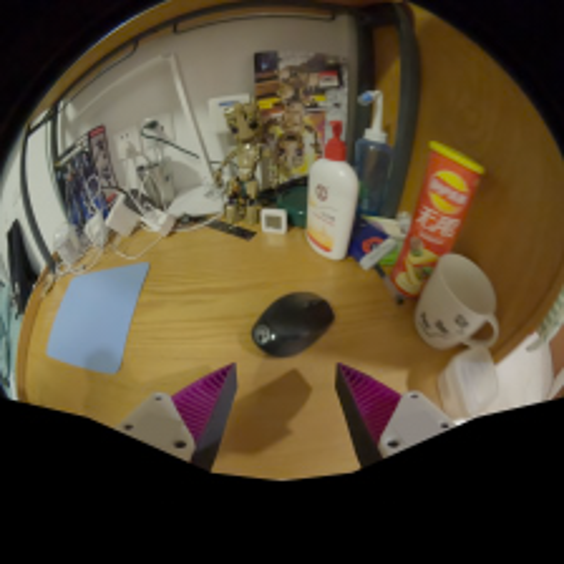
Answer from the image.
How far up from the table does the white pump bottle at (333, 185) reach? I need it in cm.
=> 16.8
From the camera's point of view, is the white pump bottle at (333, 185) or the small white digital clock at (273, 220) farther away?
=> small white digital clock
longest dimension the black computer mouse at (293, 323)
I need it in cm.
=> 8.2
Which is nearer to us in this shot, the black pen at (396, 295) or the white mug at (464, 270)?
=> white mug
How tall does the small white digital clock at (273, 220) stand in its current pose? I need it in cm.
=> 4.1
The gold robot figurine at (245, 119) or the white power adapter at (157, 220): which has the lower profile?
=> white power adapter
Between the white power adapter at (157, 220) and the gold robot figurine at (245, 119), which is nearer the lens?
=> gold robot figurine
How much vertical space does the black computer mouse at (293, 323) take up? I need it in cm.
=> 3.5
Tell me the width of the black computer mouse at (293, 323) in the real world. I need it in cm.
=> 5.7
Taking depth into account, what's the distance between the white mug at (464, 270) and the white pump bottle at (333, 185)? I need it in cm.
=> 20.4
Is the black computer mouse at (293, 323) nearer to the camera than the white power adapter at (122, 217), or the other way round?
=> black computer mouse
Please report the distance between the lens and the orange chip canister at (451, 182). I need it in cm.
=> 15.1
